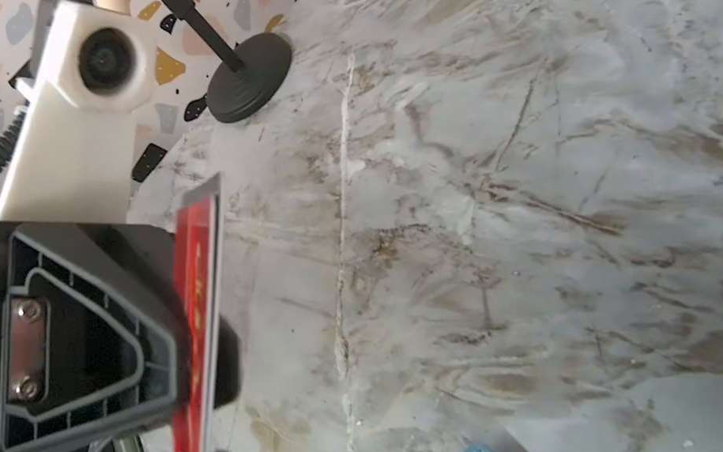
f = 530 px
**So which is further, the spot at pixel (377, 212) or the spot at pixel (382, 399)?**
Comparing how far the spot at pixel (377, 212) and the spot at pixel (382, 399) are from the camera, the farther is the spot at pixel (377, 212).

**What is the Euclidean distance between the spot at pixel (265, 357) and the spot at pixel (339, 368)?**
The straight-line distance between the spot at pixel (265, 357) and the spot at pixel (339, 368) is 6.3 centimeters.

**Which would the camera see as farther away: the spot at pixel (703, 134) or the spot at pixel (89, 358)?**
As for the spot at pixel (703, 134) and the spot at pixel (89, 358), the farther away is the spot at pixel (703, 134).

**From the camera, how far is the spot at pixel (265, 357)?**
From the viewpoint of this photo, the spot at pixel (265, 357) is 40.5 centimeters away.

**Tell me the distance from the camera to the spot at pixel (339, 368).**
The spot at pixel (339, 368) lies at roughly 37.5 centimeters from the camera.

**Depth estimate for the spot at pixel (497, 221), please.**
In camera coordinates, the spot at pixel (497, 221) has a depth of 37.7 centimeters.

